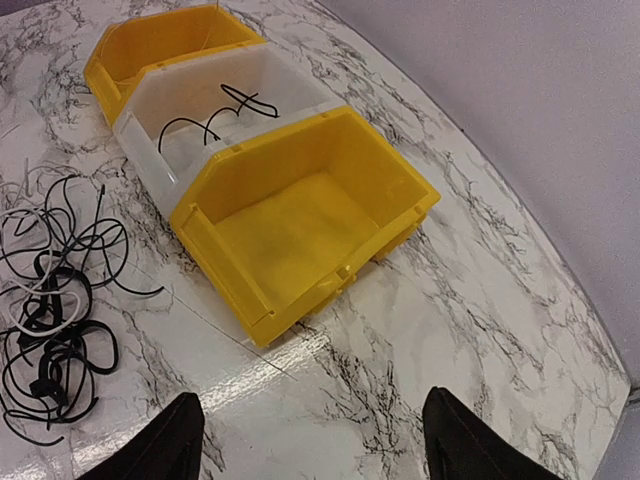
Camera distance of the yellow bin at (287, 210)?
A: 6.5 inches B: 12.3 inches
B
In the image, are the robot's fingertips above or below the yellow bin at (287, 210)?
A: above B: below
B
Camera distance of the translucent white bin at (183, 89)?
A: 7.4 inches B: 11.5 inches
B
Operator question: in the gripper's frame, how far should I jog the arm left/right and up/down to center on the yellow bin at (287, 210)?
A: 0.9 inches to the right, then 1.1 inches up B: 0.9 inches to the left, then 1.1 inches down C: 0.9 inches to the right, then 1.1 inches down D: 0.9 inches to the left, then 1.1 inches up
B
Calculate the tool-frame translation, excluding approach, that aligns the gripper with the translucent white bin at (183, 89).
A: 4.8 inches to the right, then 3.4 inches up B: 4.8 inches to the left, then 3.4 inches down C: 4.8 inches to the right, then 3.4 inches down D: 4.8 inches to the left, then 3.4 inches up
D
